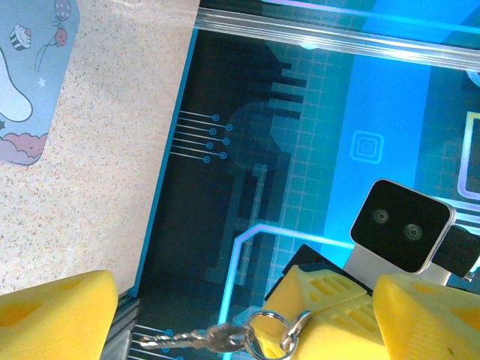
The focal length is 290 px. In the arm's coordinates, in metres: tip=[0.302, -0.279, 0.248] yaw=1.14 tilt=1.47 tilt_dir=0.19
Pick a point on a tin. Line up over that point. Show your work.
Tin: at (26, 82)
Going straight down, the gripper lands at: (243, 286)
Gap right in the image ≈ 0.084 m (measured in the arm's xy plane; from this camera angle, the point appears left of the landing spot)
Gap up in the image ≈ -0.073 m (measured in the arm's xy plane; from this camera angle, the point appears above the landing spot)
Image right, in the arm's axes = (cos(yaw), sin(yaw)) = (cos(1.14), sin(1.14)) = (0.418, 0.909)
Image up, in the arm's axes = (-sin(yaw), cos(yaw)) = (-0.909, 0.418)
Move = gap right × image right + gap up × image up = 0.084 × (0.418, 0.909) + (-0.073) × (-0.909, 0.418) = (0.101, 0.046) m
New position = tip + move = (0.302, -0.279) + (0.101, 0.046) = (0.403, -0.233) m
Length of the move = √(0.101² + 0.046²) = 0.111 m
Already lined up (within 0.02 m)? 0.111 ≥ 0.02, so no
